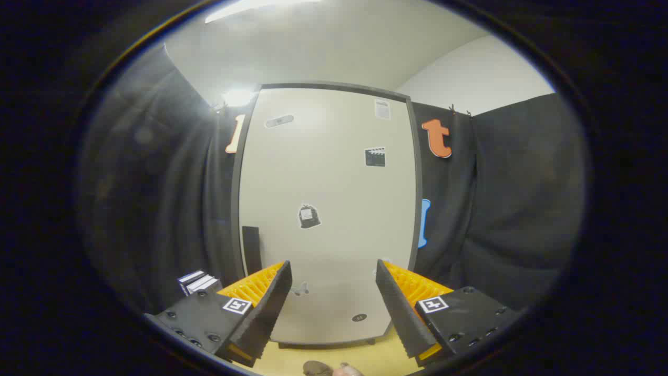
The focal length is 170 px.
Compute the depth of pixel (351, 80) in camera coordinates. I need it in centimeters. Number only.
157.6
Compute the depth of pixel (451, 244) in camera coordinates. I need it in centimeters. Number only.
72.8
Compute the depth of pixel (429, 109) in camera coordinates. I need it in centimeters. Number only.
75.0
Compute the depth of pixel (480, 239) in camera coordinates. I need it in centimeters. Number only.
61.6
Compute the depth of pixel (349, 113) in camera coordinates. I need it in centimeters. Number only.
30.2
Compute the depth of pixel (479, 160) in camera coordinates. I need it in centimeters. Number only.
68.0
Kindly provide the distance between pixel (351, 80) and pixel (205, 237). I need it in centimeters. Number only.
209.7
